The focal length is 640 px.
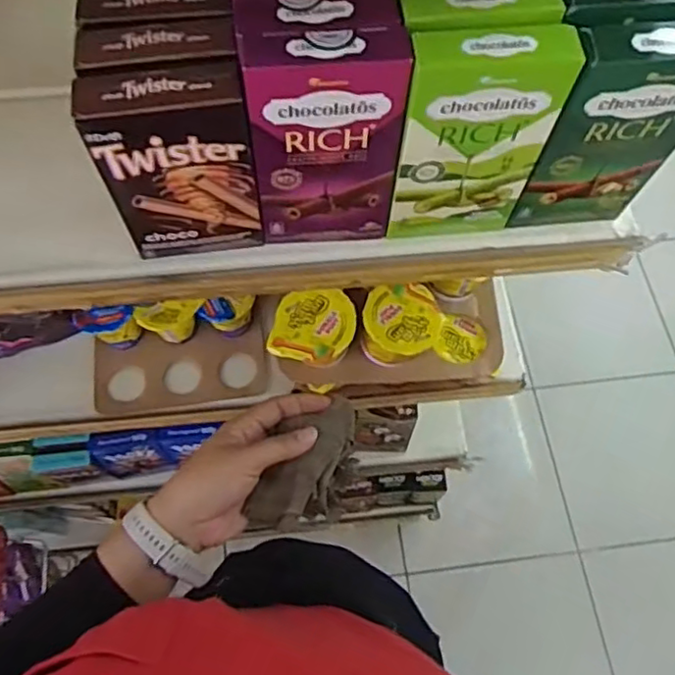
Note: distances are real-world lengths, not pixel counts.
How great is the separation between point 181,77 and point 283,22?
6.1cm

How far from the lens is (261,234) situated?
1.466 ft

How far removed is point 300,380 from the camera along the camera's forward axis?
65.2 centimetres

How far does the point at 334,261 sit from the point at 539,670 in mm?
1290

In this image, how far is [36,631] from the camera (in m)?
0.446

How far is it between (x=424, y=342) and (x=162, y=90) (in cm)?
35.7

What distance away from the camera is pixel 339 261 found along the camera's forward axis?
47.6 centimetres

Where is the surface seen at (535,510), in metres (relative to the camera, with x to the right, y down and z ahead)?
(0.445, 0.390, 1.453)

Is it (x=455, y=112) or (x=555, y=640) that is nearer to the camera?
(x=455, y=112)

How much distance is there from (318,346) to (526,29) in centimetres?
34.3

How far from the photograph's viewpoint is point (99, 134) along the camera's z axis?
0.340m

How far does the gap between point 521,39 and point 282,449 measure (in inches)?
12.80

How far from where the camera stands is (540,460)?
147.7cm

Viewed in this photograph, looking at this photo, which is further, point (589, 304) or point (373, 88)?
point (589, 304)

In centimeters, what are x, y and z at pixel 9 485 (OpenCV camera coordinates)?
(-48.0, 21.6, 94.2)

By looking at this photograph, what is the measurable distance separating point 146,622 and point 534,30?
36.5cm

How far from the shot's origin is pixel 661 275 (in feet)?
5.571

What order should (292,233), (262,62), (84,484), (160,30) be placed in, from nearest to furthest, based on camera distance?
(262,62) < (160,30) < (292,233) < (84,484)

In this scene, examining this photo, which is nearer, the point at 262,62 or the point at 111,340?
the point at 262,62

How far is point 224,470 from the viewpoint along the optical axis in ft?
1.584

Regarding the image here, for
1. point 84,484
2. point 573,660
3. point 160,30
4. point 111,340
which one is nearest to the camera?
point 160,30

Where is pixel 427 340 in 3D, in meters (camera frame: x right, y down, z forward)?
(0.086, 0.003, 0.618)

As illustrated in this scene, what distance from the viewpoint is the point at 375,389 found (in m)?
0.679
